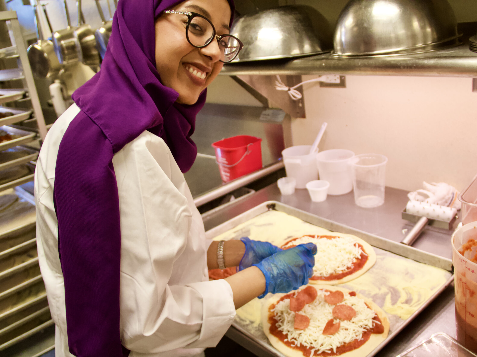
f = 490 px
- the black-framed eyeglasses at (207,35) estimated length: 6.4 inches
